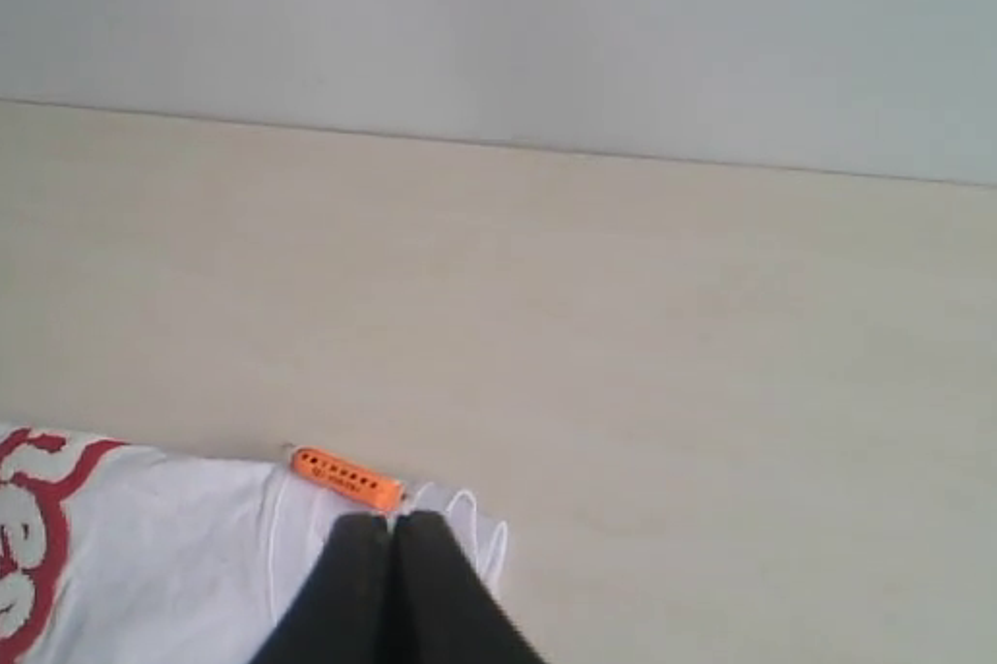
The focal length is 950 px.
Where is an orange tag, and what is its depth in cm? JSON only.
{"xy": [359, 482], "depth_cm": 45.0}
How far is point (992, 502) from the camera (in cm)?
37.1
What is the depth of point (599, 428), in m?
0.439
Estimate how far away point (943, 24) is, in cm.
36.0
